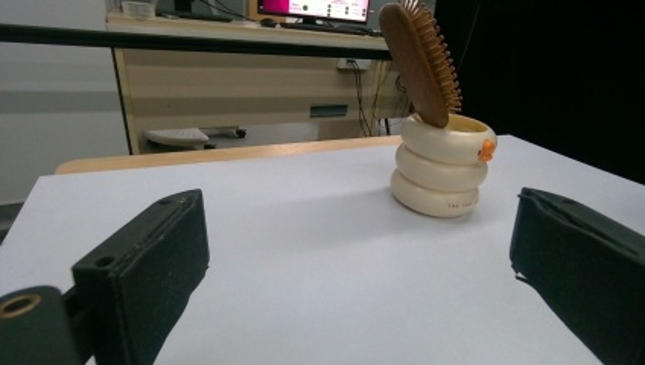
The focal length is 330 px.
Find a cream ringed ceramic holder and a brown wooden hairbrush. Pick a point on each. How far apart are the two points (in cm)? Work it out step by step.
Cream ringed ceramic holder: pixel (444, 155), depth ≈ 33.3 cm
Brown wooden hairbrush: pixel (417, 47), depth ≈ 28.9 cm
Difference in the image plane ≈ 10.0 cm
Depth difference = 33.3 - 28.9 = 4.4 cm
Distance = sqrt(difference in the image plane^2 + depth difference^2) = sqrt(10.0^2 + 4.4^2) = 10.9 cm
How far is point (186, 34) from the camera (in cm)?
123.2
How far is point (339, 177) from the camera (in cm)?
44.2
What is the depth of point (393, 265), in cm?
29.1
